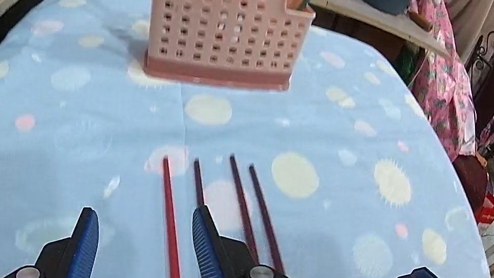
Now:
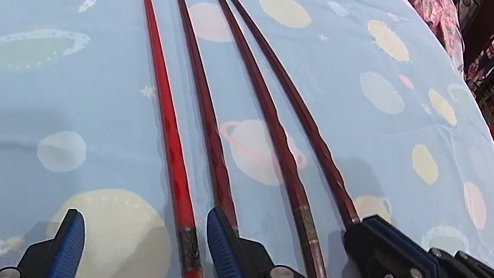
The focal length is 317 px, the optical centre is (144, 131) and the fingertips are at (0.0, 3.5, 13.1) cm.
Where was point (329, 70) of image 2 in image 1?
[325, 245]
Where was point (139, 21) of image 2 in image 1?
[159, 210]
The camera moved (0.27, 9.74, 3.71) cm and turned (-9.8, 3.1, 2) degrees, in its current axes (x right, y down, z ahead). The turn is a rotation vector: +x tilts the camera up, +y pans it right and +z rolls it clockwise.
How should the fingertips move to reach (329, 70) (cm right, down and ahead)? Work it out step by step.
In image 1: (325, 245)
Lens distortion: too large to triangulate
Depth by eye ≈ 21.0 cm
Right of the camera ≈ 14.1 cm
Down from the camera ≈ -4.7 cm
From the fingertips = (right, down, depth) − fingertips = (14.1, -4.7, 21.0) − (0.0, 3.5, 13.1) = (14.1, -8.2, 7.9) cm
Would the fingertips close on that exact spot? no
